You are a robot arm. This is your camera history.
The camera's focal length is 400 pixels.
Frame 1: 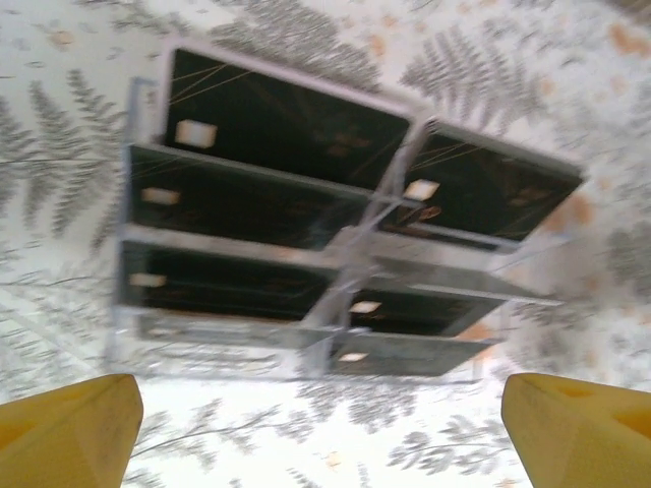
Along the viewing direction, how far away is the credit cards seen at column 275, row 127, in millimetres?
140
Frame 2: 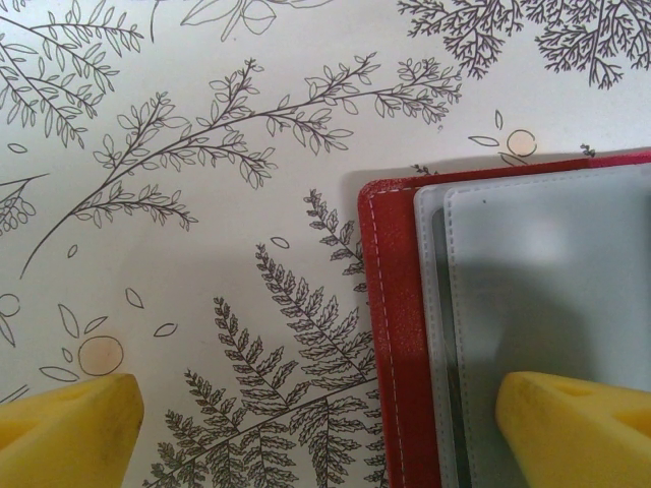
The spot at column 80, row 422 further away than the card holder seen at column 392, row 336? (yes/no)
No.
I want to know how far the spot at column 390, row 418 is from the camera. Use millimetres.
98
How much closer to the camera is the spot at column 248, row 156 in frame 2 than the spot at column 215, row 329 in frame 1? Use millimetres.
88
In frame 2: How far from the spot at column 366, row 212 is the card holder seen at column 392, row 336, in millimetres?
30
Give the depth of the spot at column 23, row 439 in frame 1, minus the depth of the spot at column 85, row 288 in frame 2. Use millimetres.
-48
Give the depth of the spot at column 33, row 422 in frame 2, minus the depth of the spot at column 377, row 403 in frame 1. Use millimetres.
-172
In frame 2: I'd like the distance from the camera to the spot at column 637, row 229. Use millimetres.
92
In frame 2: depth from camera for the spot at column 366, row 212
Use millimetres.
98
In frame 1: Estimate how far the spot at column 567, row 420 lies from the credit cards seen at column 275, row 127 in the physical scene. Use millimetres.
118
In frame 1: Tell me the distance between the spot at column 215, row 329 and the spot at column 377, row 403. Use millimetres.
111
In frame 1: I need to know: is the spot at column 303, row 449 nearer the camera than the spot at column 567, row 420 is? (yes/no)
No.
